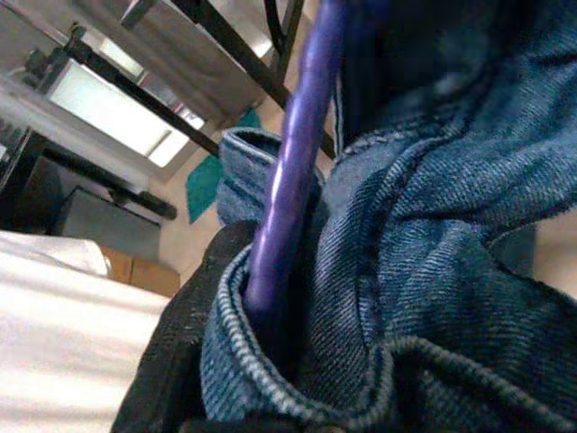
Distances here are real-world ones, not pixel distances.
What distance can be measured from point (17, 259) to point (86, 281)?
0.287 feet

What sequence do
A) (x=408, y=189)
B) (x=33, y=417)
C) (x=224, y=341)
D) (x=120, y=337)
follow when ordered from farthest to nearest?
(x=120, y=337) → (x=33, y=417) → (x=408, y=189) → (x=224, y=341)

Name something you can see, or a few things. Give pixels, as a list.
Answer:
- purple plastic hanger [293, 162]

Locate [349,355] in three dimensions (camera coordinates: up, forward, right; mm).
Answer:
(-25, 65, 10)

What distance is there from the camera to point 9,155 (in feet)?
3.438

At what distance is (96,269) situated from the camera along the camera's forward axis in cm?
57.4

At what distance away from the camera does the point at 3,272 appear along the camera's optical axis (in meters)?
0.455

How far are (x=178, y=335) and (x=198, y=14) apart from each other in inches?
22.28

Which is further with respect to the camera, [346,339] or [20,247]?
[20,247]

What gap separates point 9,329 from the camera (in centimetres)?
40.7

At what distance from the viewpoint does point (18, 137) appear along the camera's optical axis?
1.114 meters

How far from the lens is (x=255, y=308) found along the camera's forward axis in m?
0.061

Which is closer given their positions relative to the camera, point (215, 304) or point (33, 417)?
point (215, 304)

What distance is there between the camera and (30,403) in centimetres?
35.9

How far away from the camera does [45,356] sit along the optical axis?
0.405m

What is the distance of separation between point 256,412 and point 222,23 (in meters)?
0.593

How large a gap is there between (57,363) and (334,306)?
458mm

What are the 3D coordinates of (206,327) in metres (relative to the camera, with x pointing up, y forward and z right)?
(-0.019, 0.061, -0.014)
